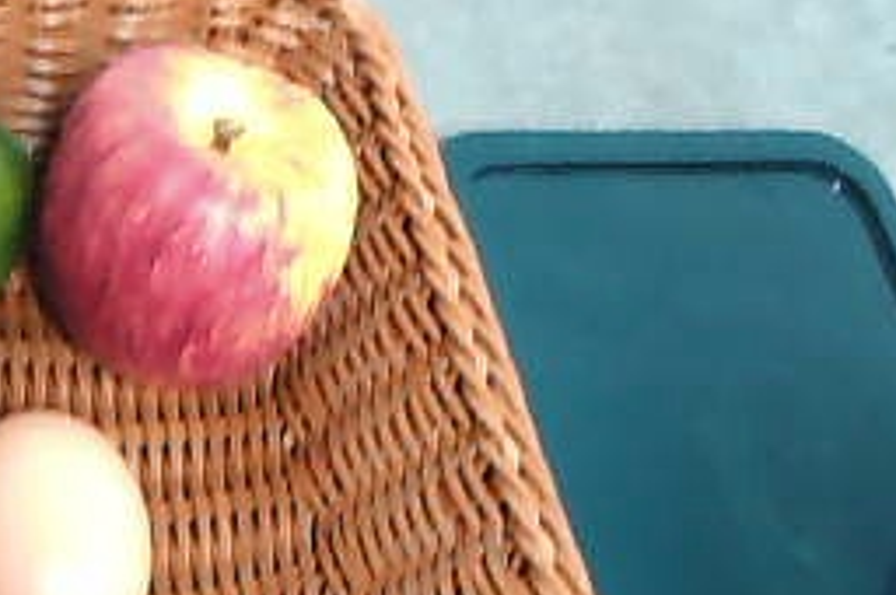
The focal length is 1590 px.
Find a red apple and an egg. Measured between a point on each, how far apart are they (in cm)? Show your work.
Red apple: pixel (201, 208), depth ≈ 33.2 cm
Egg: pixel (43, 516), depth ≈ 31.9 cm
Difference across the image ≈ 7.1 cm
Depth difference = 33.2 - 31.9 = 1.3 cm
Total distance = √(difference across the image² + depth difference²) = √(7.1² + 1.3²) = 7.2 cm
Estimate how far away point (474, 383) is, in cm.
35.2
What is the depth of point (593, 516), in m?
0.418
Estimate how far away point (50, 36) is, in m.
0.387
